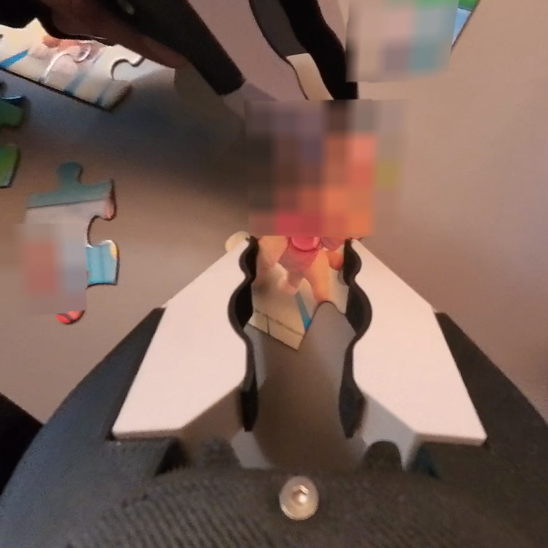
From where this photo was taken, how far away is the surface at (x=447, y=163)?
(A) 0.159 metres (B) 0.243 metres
(A) 0.159 metres

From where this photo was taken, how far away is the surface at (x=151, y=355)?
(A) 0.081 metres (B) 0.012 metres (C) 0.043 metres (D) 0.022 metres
(A) 0.081 metres

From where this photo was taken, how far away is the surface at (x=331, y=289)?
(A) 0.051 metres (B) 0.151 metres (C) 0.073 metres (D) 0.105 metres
(B) 0.151 metres

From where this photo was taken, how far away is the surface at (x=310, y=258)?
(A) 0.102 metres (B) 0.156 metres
(B) 0.156 metres

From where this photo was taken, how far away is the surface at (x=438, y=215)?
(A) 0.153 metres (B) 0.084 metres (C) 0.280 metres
(A) 0.153 metres

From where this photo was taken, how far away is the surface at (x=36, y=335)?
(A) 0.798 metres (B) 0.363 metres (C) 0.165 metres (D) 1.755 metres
(C) 0.165 metres

